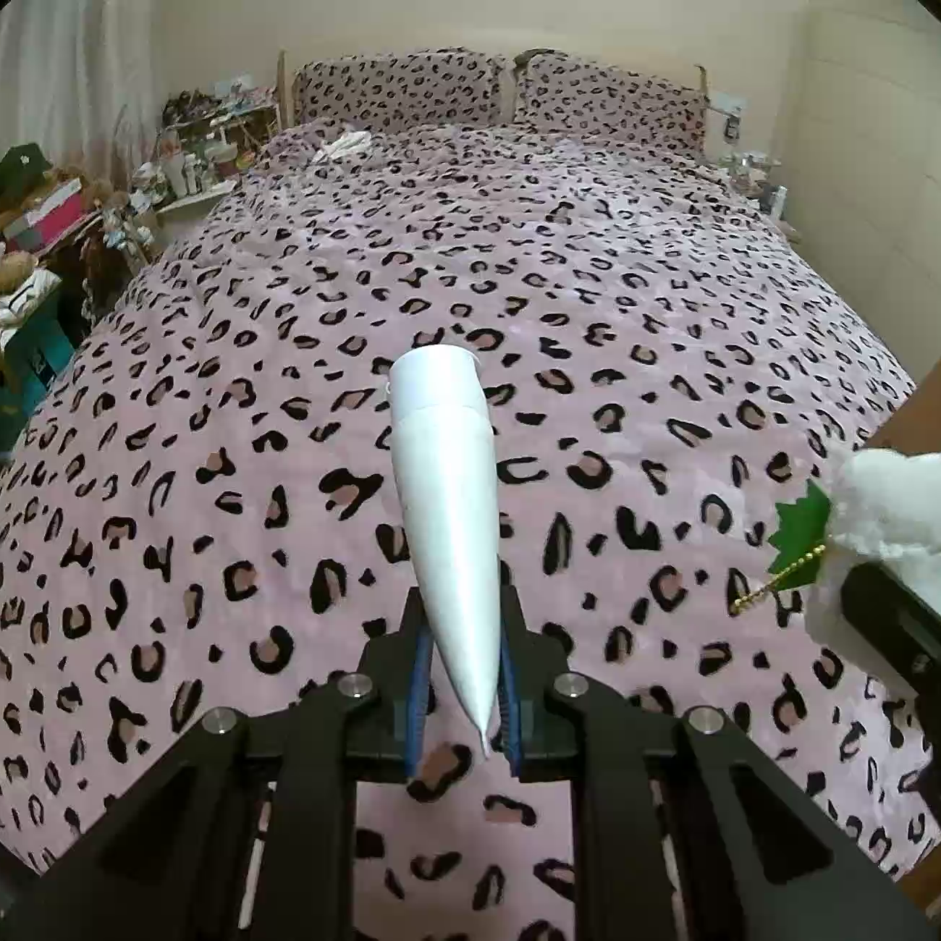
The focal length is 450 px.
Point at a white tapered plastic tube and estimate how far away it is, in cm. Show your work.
Location: (449, 522)
Endpoints: (410, 551), (499, 545)
Apparent span = √((499 − 410)² + (551 − 545)²) = 89 px
Physical span ≈ 2.1 cm
Depth = focal length × physical span / apparent span = 450 × 2.1 / 89 = 10.6 cm
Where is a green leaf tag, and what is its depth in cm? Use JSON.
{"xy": [800, 529], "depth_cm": 11.6}
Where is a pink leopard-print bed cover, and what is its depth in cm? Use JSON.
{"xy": [547, 305], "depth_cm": 46.3}
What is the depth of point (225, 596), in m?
0.279
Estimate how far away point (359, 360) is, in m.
0.409
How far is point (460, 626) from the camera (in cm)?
8.8
